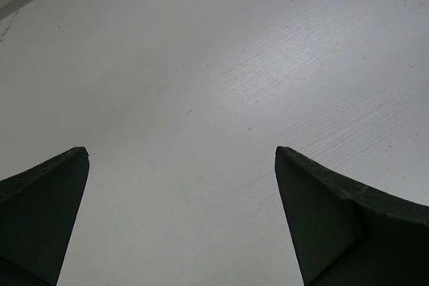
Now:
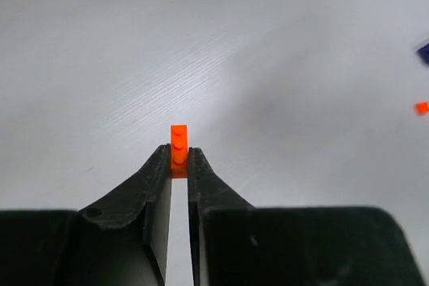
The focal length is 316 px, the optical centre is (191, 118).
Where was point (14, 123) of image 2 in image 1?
[131, 71]
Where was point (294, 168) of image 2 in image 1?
[397, 122]
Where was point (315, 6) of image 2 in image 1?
out of view
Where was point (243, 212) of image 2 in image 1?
on the gripper
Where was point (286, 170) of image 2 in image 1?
[387, 123]
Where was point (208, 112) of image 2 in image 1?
[303, 62]
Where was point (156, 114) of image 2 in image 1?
[251, 64]
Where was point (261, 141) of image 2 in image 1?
[360, 92]
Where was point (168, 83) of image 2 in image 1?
[264, 34]
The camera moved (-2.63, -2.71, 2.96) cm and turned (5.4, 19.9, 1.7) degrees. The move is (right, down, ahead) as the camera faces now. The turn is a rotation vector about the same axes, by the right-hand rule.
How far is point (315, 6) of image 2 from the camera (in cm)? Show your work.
Match in image 1: out of view, so can't triangulate
Depth ≈ 48.7 cm
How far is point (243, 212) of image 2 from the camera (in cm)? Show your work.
Match in image 1: it moves with the camera, so can't triangulate
Depth ≈ 3.4 cm
